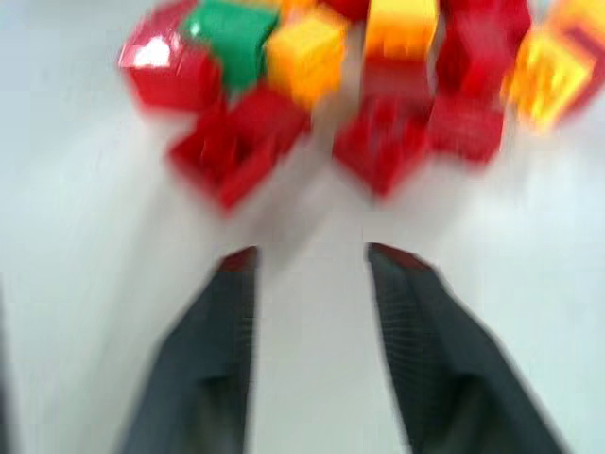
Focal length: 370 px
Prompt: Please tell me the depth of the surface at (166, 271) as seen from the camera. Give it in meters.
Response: About 0.147 meters

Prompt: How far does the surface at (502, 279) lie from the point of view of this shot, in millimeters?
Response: About 142 millimeters

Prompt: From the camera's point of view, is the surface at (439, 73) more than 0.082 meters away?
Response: Yep

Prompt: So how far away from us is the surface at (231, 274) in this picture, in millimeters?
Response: About 78 millimeters

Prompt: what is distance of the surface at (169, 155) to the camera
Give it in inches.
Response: About 5.8 inches

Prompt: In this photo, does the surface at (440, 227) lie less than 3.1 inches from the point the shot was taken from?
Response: Nope

